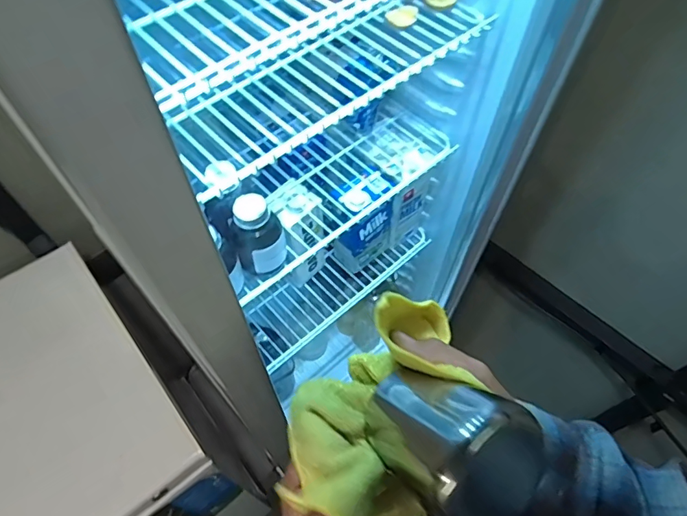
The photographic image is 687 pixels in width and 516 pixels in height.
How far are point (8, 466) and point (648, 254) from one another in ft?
4.08

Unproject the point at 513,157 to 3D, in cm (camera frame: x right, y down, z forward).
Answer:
(24.4, -14.5, 67.3)

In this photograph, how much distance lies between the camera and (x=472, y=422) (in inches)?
10.10

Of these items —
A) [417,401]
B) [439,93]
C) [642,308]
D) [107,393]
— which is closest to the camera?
[417,401]

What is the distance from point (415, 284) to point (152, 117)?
1.01 m

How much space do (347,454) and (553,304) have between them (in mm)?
798

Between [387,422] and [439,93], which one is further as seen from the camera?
[439,93]

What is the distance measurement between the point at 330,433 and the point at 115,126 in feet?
0.70

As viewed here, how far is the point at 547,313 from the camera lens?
3.167ft

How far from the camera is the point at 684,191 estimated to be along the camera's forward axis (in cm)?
75.6

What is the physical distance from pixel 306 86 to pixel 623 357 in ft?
2.69

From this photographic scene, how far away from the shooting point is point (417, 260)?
1104mm

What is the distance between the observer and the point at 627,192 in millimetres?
764

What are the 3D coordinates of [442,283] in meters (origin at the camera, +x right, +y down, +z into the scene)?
(0.212, 0.055, 0.991)

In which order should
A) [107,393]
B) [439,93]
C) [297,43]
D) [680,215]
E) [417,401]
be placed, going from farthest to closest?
[107,393] → [680,215] → [439,93] → [297,43] → [417,401]

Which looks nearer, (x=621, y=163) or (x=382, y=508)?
(x=382, y=508)

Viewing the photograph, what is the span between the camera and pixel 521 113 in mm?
610

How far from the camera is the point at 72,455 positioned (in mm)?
953

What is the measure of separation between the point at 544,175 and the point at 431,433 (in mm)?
677

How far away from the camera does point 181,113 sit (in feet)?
1.55

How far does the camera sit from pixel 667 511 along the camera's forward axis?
0.33 m

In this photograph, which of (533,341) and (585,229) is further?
(533,341)

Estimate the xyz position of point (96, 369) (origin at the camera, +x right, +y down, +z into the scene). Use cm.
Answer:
(-57.0, 25.8, 105.5)
